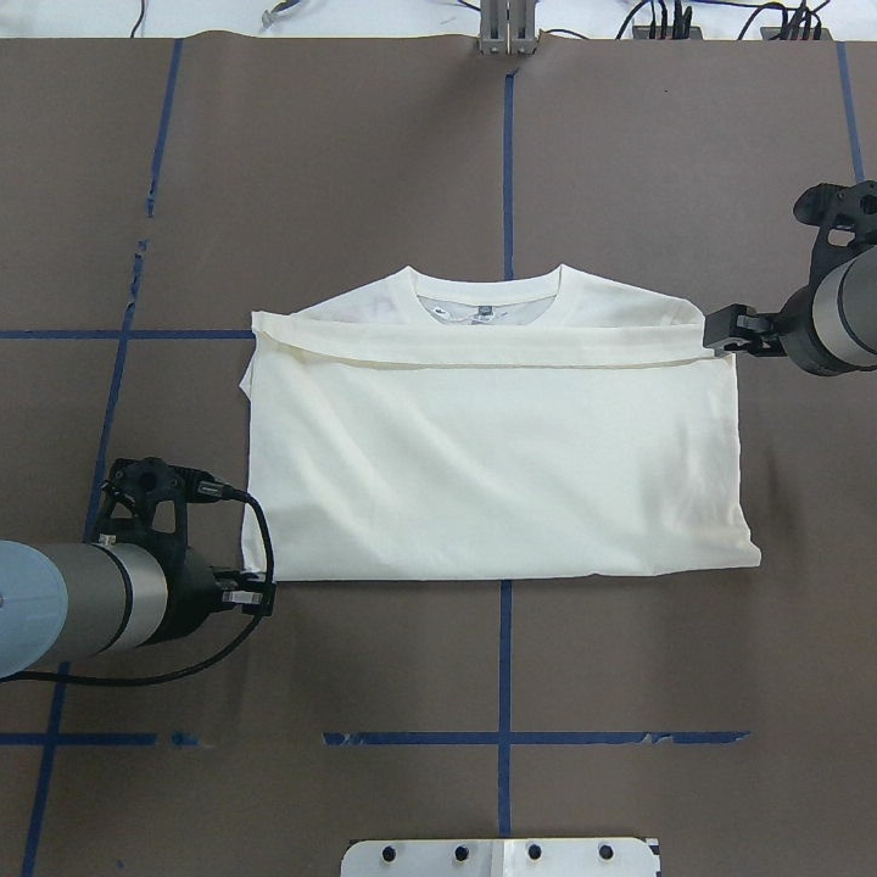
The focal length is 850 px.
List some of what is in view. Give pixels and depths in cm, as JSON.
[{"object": "aluminium frame post", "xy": [507, 27], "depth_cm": 99.0}]
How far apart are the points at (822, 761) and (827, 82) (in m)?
0.77
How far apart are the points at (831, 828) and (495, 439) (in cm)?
46.1
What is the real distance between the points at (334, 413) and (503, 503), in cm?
19.3
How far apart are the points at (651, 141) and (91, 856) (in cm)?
90.3
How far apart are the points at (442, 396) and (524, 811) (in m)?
0.40
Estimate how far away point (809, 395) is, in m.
0.88
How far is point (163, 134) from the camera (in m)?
0.98
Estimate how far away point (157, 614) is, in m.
0.59
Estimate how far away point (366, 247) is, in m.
0.94
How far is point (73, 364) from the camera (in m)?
0.89
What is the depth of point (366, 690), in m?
0.77
